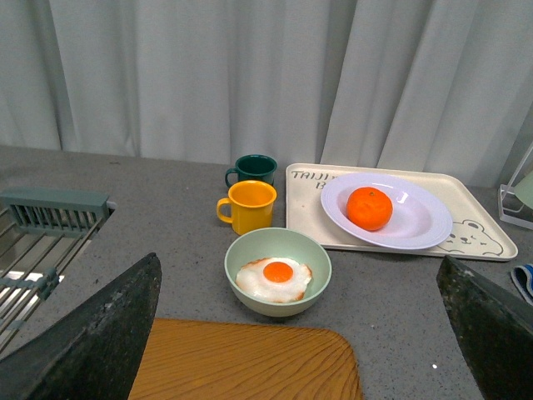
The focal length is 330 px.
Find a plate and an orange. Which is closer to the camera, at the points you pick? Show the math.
Plate: at (420, 222), depth ≈ 60.0 cm
Orange: at (369, 207), depth ≈ 54.6 cm
Comparison: 54.6 < 60.0
Answer: orange
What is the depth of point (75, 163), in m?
0.742
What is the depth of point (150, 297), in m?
0.090
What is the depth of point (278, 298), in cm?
41.1
